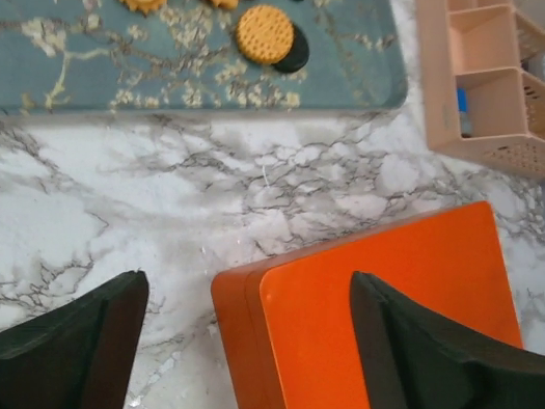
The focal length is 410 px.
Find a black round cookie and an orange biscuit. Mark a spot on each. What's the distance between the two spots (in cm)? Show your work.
Black round cookie: at (296, 59), depth ≈ 36.5 cm
Orange biscuit: at (264, 32), depth ≈ 33.8 cm
Difference across the image ≈ 3.1 cm
Depth difference = 36.5 − 33.8 = 2.7 cm
Distance = √(difference across the image² + depth difference²) = √(3.1² + 2.7²) = 4.1 cm
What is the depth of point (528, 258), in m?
0.626
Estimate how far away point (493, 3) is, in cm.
49.6
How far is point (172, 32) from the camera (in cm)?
31.1
